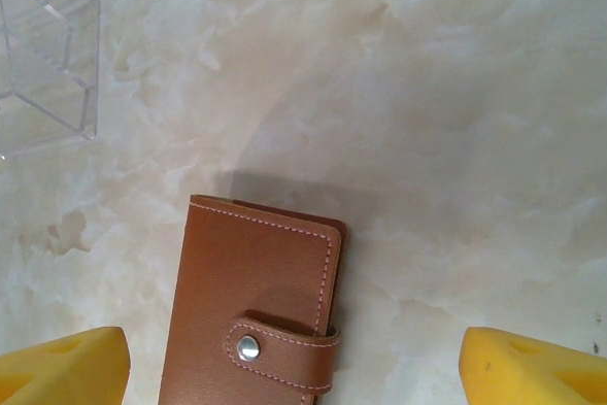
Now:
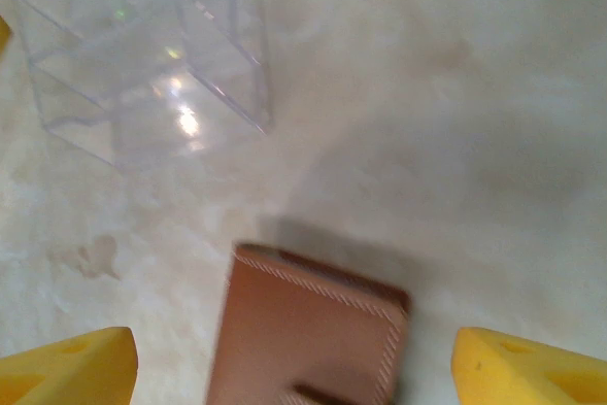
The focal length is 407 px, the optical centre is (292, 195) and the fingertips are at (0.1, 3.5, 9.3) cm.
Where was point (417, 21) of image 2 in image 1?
out of view
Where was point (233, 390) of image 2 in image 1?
[190, 327]
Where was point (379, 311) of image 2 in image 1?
[317, 234]
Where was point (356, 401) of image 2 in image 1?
[299, 319]
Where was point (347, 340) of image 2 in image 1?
[290, 264]
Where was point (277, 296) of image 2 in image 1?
[227, 233]
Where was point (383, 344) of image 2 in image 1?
[321, 262]
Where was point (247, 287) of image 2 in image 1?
[201, 229]
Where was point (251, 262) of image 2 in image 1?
[204, 207]
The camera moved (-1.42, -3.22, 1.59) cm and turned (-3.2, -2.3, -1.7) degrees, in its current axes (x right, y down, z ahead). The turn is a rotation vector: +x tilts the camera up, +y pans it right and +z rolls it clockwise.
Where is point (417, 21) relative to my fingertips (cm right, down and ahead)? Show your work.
Same point in image 1: out of view, so can't triangulate
Depth by eye ~ 15.1 cm
Right of the camera = (x - centre x) * depth / focal length = (417 - 292) * 15.1 / 407 = 4.6 cm
Down from the camera = (y - centre y) * depth / focal length = (21 - 195) * 15.1 / 407 = -6.5 cm
From the fingertips = (right, down, depth) - fingertips = (4.6, -6.5, 15.1) - (0.1, 3.5, 9.3) = (4.5, -10.0, 5.8) cm
Would the fingertips close on that exact spot? no
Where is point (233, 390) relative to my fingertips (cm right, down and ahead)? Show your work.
Same point in image 1: (190, 327)
Lens distortion: small
With the camera's turn undone = (190, 327) rotated by (3.2, 2.3, 1.7) degrees = (205, 298)
Disparity in y = 298 - 390 = -92 px
Pixels from centre = 298 - 195 = 103 px
Depth = (focal length * move down - pixels from centre * move ahead) / disparity = (407 * (-3.22) - 103 * 1.59) / (-92) = (-1310.54 - 163.77) / (-92) = -1474.31 / (-92) = 16.0 cm
Right of the camera = (x - centre x) * depth / focal length = (233 - 292) * 16.0 / 407 = -2.3 cm
Down from the camera = (y - centre y) * depth / focal length = (390 - 195) * 16.0 / 407 = 7.7 cm
From the fingertips = (right, down, depth) - fingertips = (-2.3, 7.7, 16.0) - (0.1, 3.5, 9.3) = (-2.4, 4.2, 6.7) cm
Would the fingertips close on that exact spot? no
